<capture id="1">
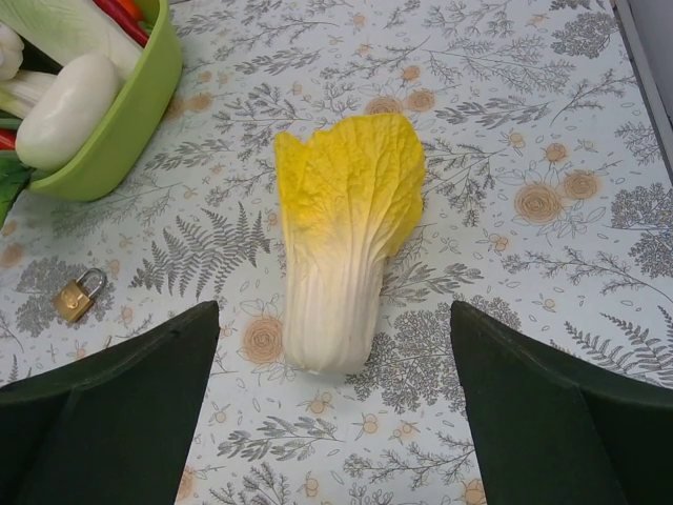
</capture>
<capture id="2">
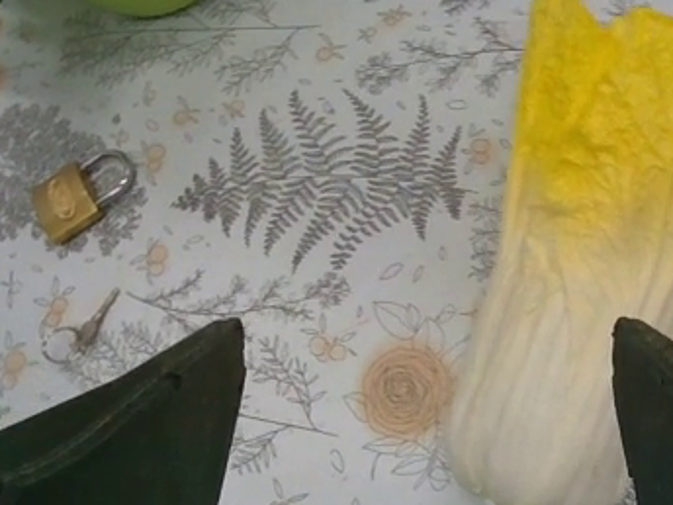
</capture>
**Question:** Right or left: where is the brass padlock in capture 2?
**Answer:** Left

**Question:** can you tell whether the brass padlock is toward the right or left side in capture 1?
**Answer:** Left

